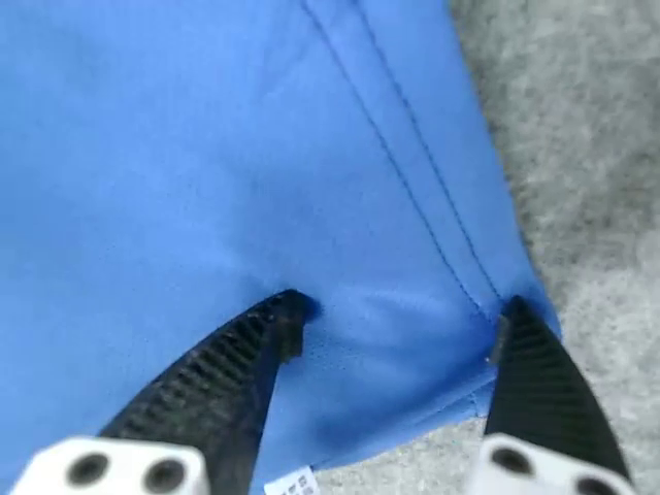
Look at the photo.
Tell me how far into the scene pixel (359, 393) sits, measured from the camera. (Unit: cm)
13.3
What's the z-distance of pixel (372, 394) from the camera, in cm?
13.3
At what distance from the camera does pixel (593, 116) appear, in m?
0.097
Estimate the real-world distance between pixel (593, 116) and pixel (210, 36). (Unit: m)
0.078
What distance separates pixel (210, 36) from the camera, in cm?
9.0
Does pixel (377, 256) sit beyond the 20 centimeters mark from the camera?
No
